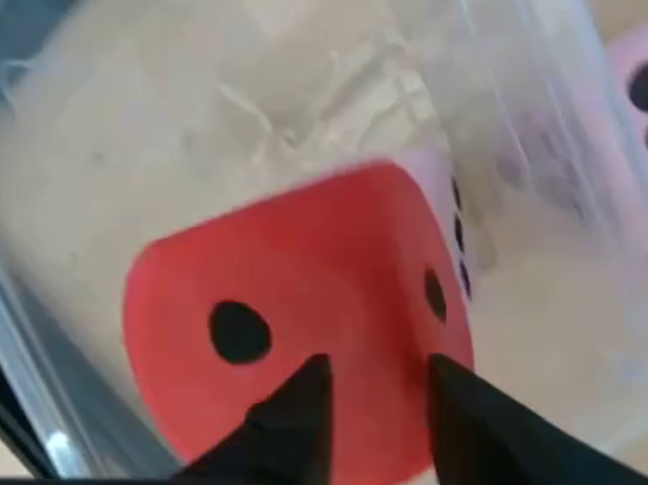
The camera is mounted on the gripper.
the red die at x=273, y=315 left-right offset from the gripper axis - left 2.1 cm
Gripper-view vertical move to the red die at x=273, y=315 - up
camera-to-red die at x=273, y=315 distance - 11.4 cm
